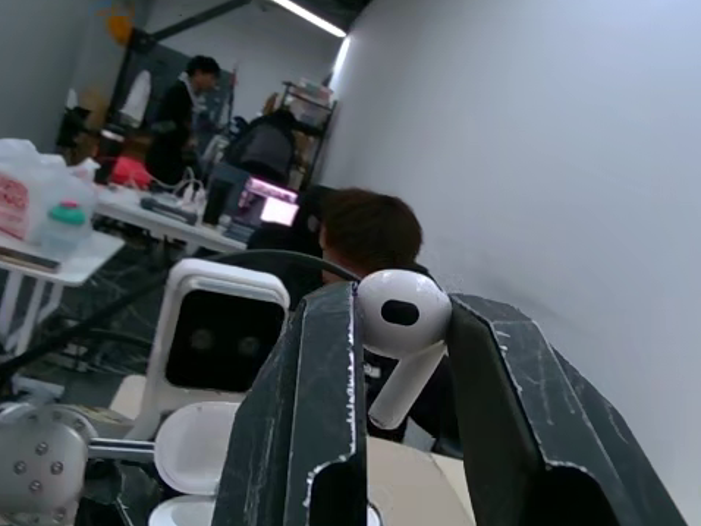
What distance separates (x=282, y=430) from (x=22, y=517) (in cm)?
26.4

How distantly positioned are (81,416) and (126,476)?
0.095 metres

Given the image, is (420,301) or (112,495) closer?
(420,301)

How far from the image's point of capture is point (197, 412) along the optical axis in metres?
0.201

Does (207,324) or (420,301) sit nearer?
(420,301)

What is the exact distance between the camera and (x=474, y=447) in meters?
0.076

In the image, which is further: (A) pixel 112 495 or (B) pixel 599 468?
(A) pixel 112 495

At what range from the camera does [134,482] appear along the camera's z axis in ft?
0.622

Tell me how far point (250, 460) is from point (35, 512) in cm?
25.7

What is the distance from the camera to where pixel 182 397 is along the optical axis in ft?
0.711

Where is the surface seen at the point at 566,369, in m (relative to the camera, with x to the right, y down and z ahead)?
(0.026, 0.013, 0.069)

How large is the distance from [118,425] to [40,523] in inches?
2.15

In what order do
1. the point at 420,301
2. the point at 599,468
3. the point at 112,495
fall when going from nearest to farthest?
1. the point at 599,468
2. the point at 420,301
3. the point at 112,495

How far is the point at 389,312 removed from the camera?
9.8 cm

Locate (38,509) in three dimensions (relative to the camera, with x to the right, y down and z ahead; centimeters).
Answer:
(-14.0, 11.1, 26.0)

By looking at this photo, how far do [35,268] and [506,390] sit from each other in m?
1.532

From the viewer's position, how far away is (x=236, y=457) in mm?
61

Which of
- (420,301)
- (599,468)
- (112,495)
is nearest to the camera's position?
(599,468)

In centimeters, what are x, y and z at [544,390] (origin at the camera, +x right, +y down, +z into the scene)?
(2.2, 1.5, 6.6)

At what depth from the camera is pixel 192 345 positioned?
21.3cm

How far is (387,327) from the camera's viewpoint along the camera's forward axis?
0.322 feet

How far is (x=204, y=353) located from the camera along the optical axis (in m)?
0.215
